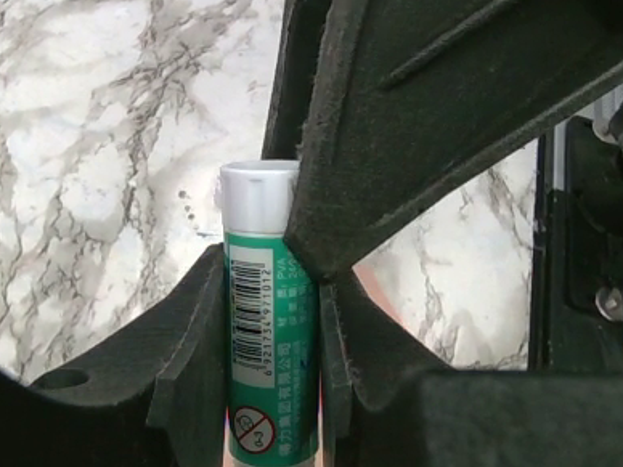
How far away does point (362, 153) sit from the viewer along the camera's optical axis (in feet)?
0.373

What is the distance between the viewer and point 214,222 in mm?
458

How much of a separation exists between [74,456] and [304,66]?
0.379 ft

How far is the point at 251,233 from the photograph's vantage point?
0.119 meters

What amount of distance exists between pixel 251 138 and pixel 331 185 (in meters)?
0.398

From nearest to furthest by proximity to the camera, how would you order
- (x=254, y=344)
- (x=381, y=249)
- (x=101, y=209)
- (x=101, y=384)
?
(x=101, y=384) → (x=254, y=344) → (x=101, y=209) → (x=381, y=249)

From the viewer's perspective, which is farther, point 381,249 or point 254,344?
point 381,249

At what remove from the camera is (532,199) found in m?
0.533

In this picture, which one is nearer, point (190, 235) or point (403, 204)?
point (403, 204)

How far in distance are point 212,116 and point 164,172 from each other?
0.221 feet

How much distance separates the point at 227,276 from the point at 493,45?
6.7cm

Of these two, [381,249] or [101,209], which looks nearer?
[101,209]

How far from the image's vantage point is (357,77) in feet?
0.360

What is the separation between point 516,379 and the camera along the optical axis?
3.4 centimetres

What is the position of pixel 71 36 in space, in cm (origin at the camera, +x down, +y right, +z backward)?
(-16.6, -20.2, -51.3)

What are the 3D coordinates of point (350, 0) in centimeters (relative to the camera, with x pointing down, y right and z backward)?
(-4.0, 0.7, -10.5)

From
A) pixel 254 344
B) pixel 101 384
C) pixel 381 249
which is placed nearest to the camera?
pixel 101 384

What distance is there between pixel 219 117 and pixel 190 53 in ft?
0.239

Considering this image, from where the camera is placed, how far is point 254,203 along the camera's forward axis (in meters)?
0.118

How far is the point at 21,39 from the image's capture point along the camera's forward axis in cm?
50.0

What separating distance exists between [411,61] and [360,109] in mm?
13

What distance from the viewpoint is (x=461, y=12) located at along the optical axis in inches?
4.37

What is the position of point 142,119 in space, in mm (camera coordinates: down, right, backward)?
(-90, -133, -488)
